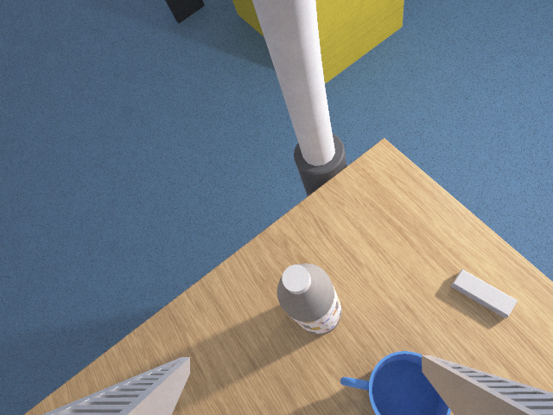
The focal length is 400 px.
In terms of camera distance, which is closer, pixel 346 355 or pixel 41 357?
pixel 346 355

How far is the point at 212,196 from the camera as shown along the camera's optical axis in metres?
1.786

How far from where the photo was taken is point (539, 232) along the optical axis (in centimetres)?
140.4

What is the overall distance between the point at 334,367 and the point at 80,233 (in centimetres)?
165.8

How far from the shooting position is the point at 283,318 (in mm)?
606

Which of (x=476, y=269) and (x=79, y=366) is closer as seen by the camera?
(x=476, y=269)

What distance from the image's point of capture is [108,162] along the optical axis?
202.0cm

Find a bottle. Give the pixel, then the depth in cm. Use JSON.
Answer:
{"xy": [309, 298], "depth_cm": 44.8}

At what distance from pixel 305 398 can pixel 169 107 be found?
1830 mm

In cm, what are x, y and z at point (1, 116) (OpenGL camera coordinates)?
(-165.9, 54.9, -238.2)

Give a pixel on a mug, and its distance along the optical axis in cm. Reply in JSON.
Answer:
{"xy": [400, 387], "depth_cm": 52.7}

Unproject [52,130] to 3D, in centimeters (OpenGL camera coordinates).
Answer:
(-126.0, 43.0, -222.1)

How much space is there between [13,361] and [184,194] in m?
1.000

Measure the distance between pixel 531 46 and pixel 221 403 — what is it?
1.944m

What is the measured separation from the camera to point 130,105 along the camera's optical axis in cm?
216.4

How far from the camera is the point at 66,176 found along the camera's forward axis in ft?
6.717

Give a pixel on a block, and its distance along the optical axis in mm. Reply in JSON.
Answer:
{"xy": [484, 294], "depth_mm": 539}

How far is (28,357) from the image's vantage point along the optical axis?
65.26 inches

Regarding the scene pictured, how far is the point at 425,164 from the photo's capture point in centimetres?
161.4

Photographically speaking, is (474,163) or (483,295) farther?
(474,163)
